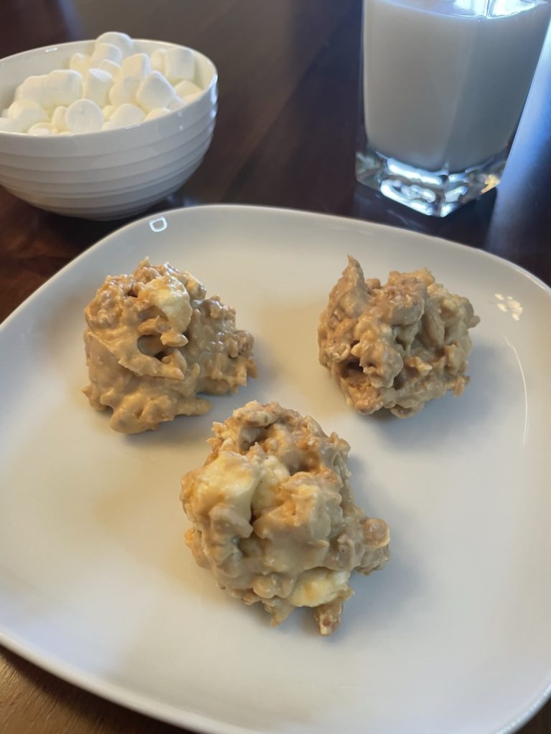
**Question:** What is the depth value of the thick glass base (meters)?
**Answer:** 0.414

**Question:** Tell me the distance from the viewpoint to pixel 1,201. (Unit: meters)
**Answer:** 0.444

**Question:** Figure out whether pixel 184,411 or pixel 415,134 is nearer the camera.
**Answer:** pixel 184,411

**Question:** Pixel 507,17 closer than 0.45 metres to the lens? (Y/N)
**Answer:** Y

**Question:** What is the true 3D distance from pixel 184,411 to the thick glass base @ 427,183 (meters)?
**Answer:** 0.167

